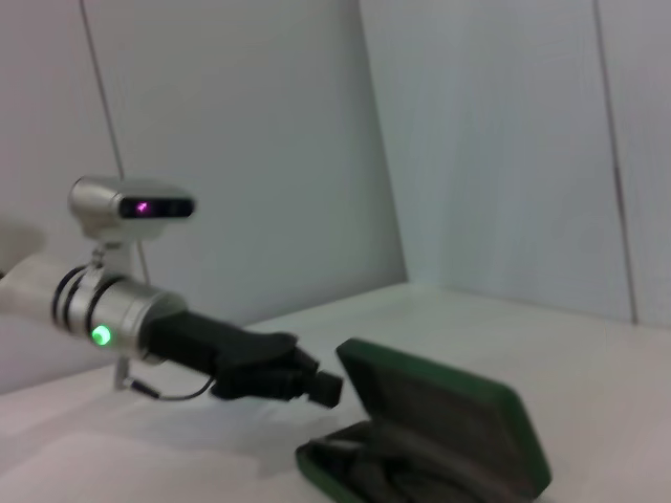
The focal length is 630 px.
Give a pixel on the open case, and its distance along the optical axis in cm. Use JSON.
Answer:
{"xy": [451, 409], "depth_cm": 37.2}

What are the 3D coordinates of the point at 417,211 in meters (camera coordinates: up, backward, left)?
(0.061, -0.917, -0.109)

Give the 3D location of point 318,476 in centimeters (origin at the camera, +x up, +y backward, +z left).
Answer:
(-14.8, -42.4, 1.6)

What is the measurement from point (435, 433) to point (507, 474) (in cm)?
5.4

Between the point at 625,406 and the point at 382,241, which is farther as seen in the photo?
the point at 382,241

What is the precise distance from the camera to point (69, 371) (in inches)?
30.63

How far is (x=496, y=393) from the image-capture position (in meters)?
0.34

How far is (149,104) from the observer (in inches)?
31.20

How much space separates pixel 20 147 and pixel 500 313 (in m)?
0.58

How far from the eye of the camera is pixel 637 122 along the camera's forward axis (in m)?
0.56

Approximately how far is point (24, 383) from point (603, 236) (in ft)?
2.18

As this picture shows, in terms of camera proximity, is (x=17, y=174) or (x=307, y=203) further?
(x=307, y=203)

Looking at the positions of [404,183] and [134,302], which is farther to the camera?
[404,183]

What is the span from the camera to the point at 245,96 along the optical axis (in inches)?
33.48

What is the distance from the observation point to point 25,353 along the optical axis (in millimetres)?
753

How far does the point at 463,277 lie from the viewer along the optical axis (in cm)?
85.9

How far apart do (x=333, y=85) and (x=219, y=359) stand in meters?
0.58

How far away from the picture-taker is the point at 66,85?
74.6cm
